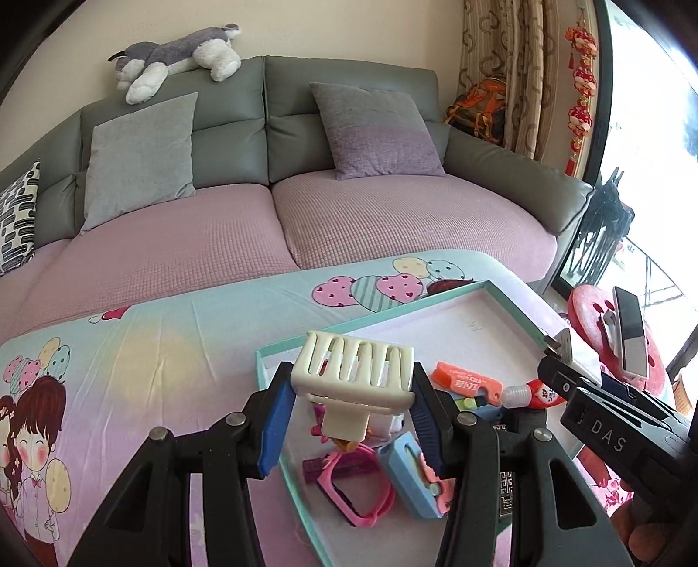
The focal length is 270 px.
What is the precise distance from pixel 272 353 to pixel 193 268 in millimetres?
251

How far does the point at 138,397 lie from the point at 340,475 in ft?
0.695

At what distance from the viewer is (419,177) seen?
30.34 inches

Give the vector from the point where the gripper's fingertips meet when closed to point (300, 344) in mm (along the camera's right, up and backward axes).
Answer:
(-44, -6, -114)

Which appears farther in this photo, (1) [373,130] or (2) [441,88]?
(2) [441,88]

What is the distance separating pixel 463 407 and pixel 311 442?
0.422ft

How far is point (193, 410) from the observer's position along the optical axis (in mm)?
203

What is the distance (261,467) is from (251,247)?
42.4 cm

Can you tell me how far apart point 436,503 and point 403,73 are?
1.298 metres

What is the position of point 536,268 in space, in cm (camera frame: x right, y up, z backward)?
(55.7, 9.5, -64.7)

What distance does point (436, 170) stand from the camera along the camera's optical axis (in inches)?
31.78

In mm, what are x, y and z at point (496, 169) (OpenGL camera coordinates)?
(546, 483, -793)

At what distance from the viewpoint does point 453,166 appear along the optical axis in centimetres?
93.5

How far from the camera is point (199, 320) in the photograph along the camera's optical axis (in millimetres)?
284

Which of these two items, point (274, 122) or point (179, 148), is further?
point (274, 122)

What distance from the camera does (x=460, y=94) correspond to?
1.087 m

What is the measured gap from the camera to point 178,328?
0.890 ft

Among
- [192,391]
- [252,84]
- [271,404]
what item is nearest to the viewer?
[271,404]

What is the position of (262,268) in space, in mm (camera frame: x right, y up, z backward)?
(-135, 52, -410)

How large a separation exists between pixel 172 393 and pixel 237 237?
1.045 feet

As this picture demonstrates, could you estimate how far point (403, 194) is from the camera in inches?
24.29

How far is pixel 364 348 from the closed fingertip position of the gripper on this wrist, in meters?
0.023

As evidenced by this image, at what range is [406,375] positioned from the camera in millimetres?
105

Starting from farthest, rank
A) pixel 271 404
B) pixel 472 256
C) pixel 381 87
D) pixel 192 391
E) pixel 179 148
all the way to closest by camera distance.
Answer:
pixel 381 87 > pixel 179 148 > pixel 472 256 > pixel 192 391 > pixel 271 404

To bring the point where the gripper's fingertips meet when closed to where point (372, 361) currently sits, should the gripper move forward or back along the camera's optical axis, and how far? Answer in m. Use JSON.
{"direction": "back", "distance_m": 0.022}

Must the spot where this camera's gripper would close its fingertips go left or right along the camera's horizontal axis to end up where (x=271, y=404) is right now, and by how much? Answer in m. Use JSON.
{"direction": "left", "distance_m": 0.026}

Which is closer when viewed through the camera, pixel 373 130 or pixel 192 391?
pixel 192 391
